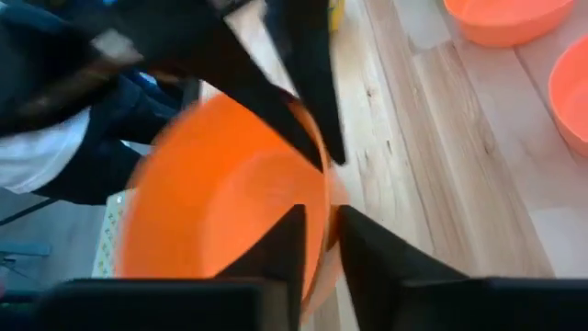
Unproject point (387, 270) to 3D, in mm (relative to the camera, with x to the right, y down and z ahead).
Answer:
(19, 21, 62)

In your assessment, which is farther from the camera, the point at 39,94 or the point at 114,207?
the point at 114,207

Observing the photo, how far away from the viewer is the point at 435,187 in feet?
0.928

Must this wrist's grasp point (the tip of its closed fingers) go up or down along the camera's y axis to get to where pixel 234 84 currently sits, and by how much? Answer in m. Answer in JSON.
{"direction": "up", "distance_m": 0.047}

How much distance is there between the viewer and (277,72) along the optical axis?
46.2 centimetres

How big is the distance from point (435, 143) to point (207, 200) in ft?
0.759

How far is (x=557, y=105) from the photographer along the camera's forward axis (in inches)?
8.97

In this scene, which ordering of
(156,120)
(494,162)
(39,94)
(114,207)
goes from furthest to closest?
(156,120), (114,207), (494,162), (39,94)

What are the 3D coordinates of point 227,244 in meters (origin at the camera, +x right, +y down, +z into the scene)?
(-0.038, 0.042, 0.164)

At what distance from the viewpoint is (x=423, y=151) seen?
0.301 meters

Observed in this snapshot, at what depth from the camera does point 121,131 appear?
2.756ft

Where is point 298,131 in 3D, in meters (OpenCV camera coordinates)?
(0.001, -0.014, 0.111)

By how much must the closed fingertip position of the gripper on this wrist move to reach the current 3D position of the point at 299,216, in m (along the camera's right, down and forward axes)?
(-0.009, -0.004, -0.014)

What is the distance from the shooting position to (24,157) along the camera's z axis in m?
0.631

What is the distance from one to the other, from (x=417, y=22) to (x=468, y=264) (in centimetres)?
28.3

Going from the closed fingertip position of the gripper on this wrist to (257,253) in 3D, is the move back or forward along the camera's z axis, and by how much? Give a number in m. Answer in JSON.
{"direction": "back", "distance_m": 0.041}

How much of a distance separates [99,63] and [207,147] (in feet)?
0.253

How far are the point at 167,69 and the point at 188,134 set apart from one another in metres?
0.077

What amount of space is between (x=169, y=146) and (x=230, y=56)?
91 millimetres

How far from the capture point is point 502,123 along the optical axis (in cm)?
27.2

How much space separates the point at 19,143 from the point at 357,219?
2.655ft

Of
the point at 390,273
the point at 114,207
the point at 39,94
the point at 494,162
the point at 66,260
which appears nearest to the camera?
the point at 390,273

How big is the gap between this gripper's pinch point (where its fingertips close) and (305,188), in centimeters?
4.0

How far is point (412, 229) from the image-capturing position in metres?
0.279

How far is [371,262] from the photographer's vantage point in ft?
0.230

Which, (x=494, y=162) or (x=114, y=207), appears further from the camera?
(x=114, y=207)

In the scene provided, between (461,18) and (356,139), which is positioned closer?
(461,18)
